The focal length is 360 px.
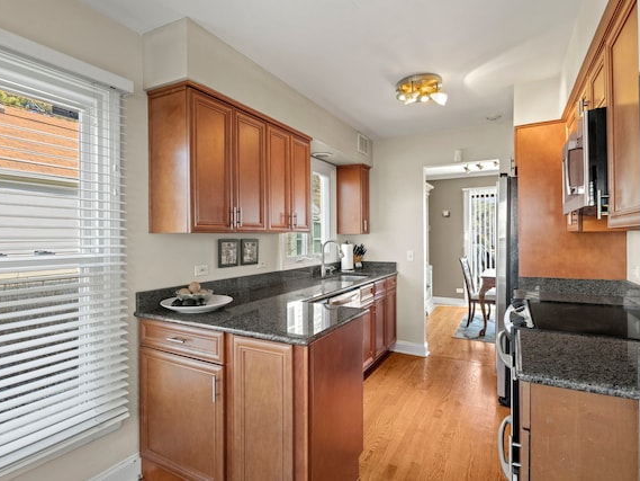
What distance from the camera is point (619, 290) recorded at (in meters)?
2.59

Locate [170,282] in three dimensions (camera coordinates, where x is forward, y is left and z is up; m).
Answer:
(2.28, 0.97, -0.27)

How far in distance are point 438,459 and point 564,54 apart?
2.79 metres

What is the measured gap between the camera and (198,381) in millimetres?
1837

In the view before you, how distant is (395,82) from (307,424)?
8.34ft

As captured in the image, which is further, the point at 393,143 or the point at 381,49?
the point at 393,143

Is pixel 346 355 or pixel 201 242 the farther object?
pixel 201 242

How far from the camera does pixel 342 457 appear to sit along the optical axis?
6.06 feet

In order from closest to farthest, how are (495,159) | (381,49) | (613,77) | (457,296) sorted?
1. (613,77)
2. (381,49)
3. (495,159)
4. (457,296)

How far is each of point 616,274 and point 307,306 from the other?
2175mm

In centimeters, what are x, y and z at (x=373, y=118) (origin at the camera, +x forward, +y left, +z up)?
(377, -56, 127)

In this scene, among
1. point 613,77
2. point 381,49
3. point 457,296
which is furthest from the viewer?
point 457,296

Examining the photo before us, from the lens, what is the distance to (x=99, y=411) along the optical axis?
1855 millimetres

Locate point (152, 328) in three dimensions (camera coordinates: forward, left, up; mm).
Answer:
(2013, 959, -501)

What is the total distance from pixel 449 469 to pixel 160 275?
213 cm

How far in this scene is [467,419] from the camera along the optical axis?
2772mm

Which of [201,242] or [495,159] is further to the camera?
[495,159]

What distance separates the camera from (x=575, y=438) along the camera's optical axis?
3.84ft

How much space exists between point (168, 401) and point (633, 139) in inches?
91.6

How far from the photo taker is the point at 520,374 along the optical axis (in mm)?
1237

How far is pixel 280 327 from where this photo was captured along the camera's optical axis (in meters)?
1.75

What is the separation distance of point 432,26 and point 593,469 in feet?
7.26

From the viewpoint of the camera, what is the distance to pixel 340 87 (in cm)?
298
